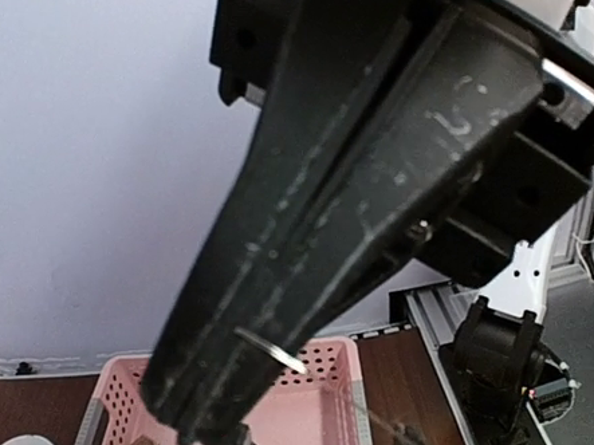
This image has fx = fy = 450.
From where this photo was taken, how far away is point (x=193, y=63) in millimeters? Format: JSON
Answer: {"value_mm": 459}
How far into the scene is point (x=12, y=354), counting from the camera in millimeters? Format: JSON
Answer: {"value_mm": 652}
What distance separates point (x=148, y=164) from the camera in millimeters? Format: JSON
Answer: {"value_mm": 512}
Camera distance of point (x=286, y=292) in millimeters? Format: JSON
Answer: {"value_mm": 55}
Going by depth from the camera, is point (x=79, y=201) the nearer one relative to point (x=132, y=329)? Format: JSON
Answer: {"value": true}
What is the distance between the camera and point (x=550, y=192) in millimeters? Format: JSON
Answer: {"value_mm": 93}
